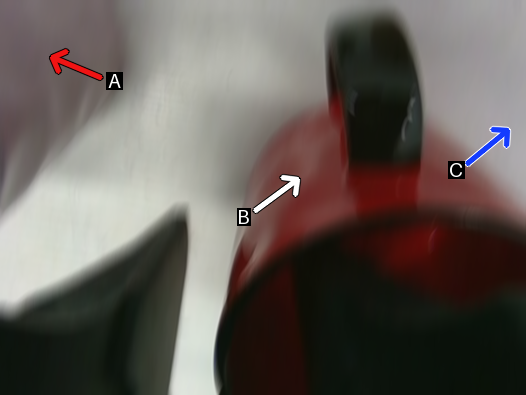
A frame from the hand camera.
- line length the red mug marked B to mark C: 97mm.
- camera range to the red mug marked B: 112mm.
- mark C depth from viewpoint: 162mm.
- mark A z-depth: 97mm.
